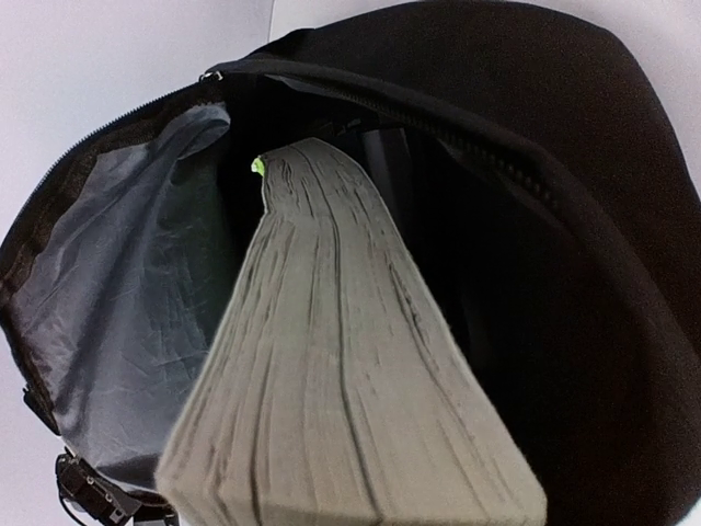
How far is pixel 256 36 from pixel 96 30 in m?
0.236

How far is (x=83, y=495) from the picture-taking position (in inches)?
8.94

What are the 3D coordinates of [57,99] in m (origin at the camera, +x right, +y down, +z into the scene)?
(-0.415, -0.240, 0.405)

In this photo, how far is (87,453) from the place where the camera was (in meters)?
0.186

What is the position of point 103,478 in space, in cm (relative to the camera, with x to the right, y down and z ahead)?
(-16.2, 14.5, 19.2)

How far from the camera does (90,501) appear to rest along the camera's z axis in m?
0.228

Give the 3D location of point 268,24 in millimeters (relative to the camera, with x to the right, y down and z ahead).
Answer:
(-108, -352, 473)

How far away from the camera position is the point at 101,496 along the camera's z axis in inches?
9.21

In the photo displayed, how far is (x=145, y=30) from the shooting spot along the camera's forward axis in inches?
15.17

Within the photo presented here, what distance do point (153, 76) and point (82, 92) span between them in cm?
11.3

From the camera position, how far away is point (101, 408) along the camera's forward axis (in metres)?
0.198

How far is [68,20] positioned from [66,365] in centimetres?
40.9

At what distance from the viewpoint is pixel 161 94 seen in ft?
1.693

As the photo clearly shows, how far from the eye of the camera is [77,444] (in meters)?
0.185

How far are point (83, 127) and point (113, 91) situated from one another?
0.301 ft

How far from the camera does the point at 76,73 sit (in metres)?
0.387
